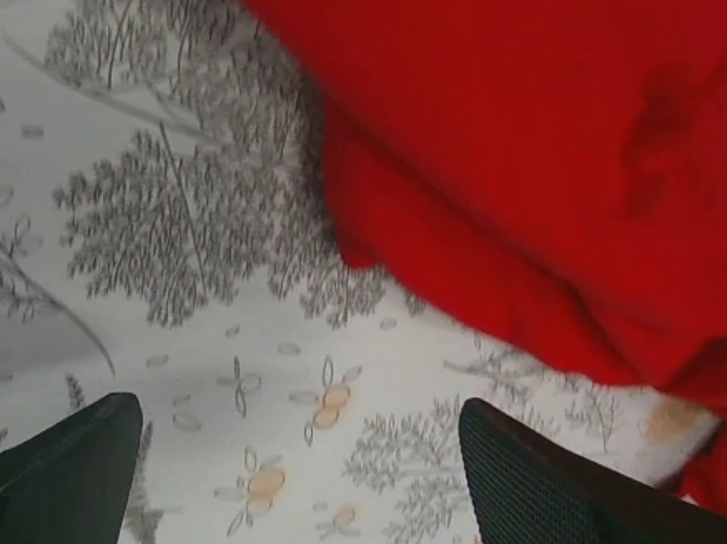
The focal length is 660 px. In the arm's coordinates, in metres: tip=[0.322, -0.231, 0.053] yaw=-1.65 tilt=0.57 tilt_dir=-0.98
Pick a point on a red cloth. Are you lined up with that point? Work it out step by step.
Red cloth: at (584, 143)
Going straight down, the gripper lands at: (234, 338)
Offset right in the image ~ 0.087 m
Offset up in the image ~ 0.049 m
Image right, in the arm's axes = (cos(yaw), sin(yaw)) = (cos(-1.65), sin(-1.65)) = (-0.079, -0.997)
Image up, in the arm's axes = (-sin(yaw), cos(yaw)) = (0.997, -0.079)
Move = offset right * image right + offset up * image up = 0.087 * (-0.079, -0.997) + 0.049 * (0.997, -0.079) = (0.042, -0.091) m
Goal = tip + move = (0.322, -0.231) + (0.042, -0.091) = (0.364, -0.322) m
Distance to move = sqrt(0.042**2 + (-0.091)**2) = 0.100 m
Lined up (within 0.02 m)? 0.100 >= 0.02, so no
